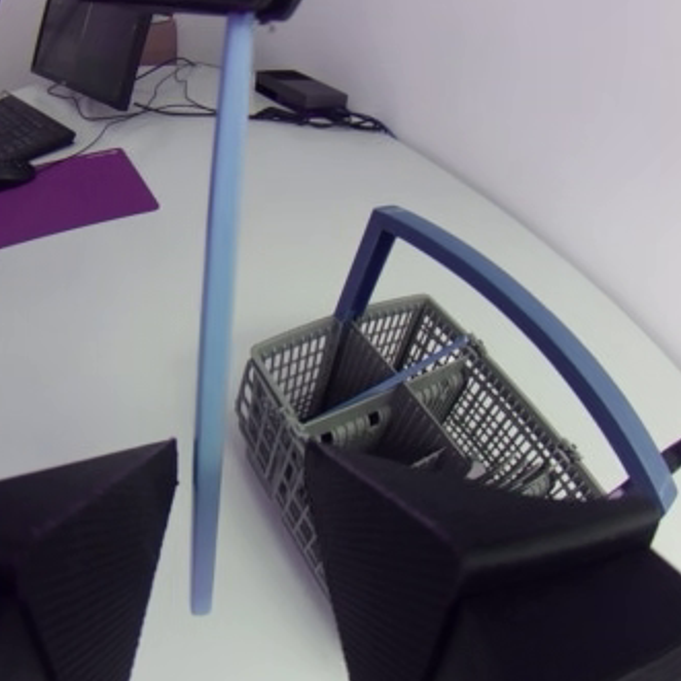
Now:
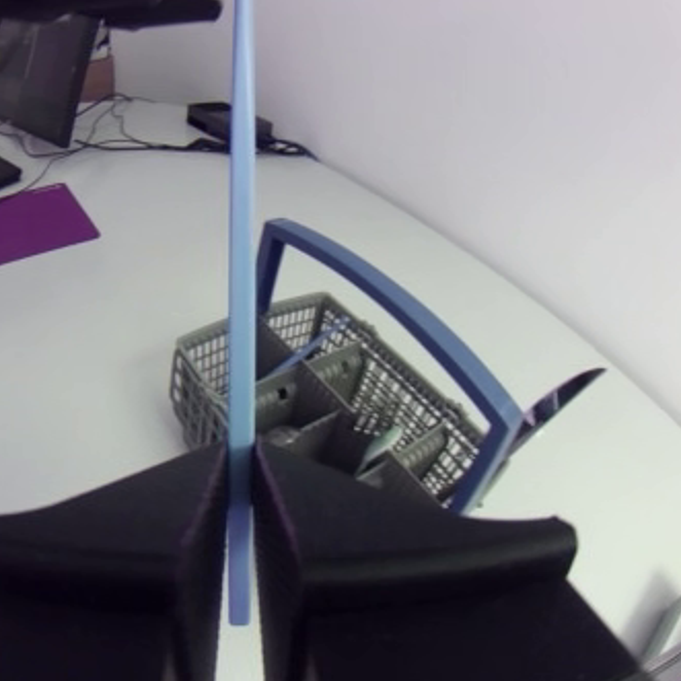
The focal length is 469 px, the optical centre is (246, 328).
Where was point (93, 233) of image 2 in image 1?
[152, 204]
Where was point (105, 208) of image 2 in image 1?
[165, 177]
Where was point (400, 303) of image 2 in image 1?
[553, 338]
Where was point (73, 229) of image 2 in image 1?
[129, 199]
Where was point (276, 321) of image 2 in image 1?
[369, 327]
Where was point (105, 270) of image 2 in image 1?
[162, 247]
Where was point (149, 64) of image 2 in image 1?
[213, 29]
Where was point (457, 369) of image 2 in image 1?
[618, 434]
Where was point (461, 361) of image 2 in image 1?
[622, 422]
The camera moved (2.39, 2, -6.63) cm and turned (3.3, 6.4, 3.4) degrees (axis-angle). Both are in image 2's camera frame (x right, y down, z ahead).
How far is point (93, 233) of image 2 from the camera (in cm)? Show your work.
In image 1: (152, 204)
Lens distortion: too large to triangulate
Depth by eye ~ 69.3 cm
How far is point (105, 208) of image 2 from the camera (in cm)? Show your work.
In image 1: (165, 177)
Lens distortion: too large to triangulate
Depth by eye ~ 76.2 cm
